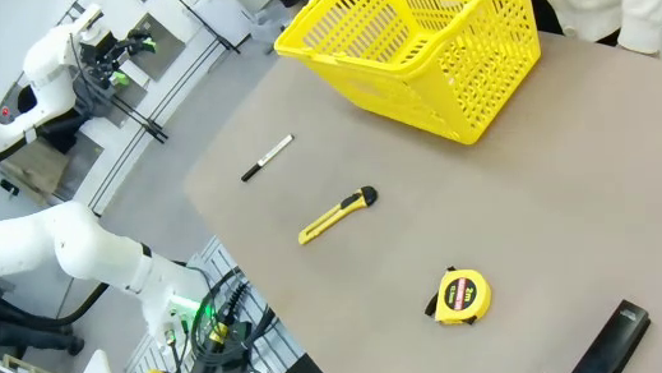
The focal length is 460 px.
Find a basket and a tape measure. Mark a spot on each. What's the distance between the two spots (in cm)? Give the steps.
Basket: at (447, 38), depth ≈ 45.6 cm
Tape measure: at (461, 300), depth ≈ 49.7 cm
Gap in the image plane ≈ 27.9 cm
Depth gap = 49.7 − 45.6 = 4.1 cm
Distance = √(gap in the image plane² + depth gap²) = √(27.9² + 4.1²) = 28.2 cm
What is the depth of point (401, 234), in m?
0.615
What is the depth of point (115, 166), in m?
3.919
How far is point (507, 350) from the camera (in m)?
0.468
